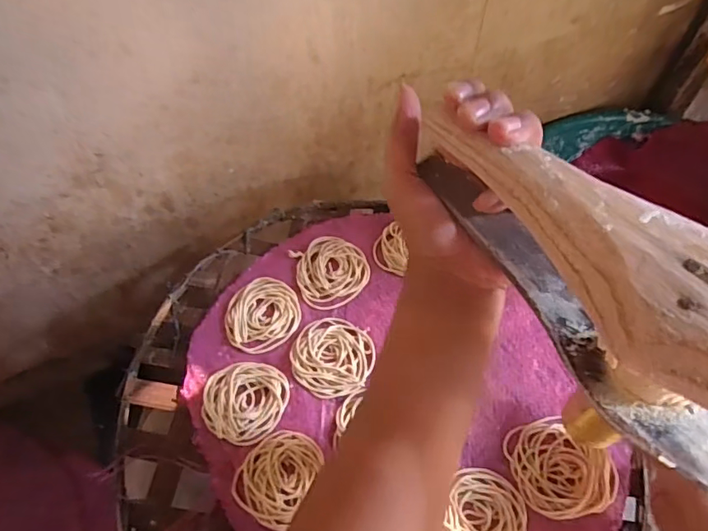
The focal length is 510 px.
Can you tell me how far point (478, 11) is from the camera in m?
0.564

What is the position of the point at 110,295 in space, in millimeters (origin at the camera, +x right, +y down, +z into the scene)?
(-301, 37, 624)

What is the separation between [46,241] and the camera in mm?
522

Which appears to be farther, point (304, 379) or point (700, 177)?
point (700, 177)

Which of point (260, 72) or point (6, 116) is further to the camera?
point (260, 72)

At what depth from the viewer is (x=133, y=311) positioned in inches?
25.89

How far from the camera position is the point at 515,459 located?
0.397 meters

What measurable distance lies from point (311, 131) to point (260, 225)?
0.419 feet

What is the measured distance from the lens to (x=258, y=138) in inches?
21.74

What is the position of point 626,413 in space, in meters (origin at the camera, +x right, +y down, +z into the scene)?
(0.121, 0.066, 0.235)

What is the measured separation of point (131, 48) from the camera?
420mm

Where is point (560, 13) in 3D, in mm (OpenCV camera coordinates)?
(249, -304, 622)

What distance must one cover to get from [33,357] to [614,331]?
2.301ft

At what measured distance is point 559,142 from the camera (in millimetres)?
781

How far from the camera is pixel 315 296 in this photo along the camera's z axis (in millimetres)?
485

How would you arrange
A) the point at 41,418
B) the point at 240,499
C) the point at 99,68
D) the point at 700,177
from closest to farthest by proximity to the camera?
the point at 240,499 < the point at 99,68 < the point at 41,418 < the point at 700,177

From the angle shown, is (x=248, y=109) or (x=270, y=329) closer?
(x=270, y=329)

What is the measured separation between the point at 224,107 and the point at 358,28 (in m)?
0.157

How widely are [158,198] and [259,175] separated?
0.116m

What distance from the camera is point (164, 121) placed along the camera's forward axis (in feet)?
1.599

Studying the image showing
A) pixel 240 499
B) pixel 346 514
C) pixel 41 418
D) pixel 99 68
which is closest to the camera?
pixel 346 514

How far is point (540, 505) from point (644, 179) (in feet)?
2.003

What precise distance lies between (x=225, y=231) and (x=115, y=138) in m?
0.189
